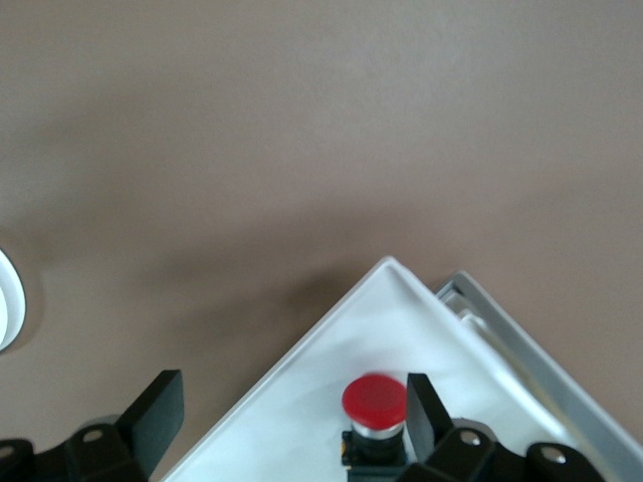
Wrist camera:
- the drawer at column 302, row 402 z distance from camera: 26.4cm.
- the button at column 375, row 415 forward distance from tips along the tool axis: 6.0cm.
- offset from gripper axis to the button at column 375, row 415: 4.2cm to the right; 5.0cm down.
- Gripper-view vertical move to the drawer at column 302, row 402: Down.
